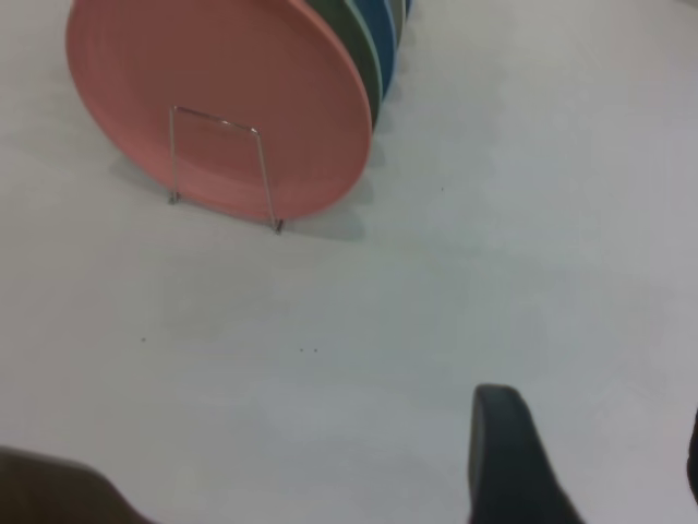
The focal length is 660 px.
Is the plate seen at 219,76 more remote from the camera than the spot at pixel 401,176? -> no
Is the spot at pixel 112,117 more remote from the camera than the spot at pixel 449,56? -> no
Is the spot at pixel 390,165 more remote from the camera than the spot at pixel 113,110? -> yes
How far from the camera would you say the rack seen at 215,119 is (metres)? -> 0.463 m
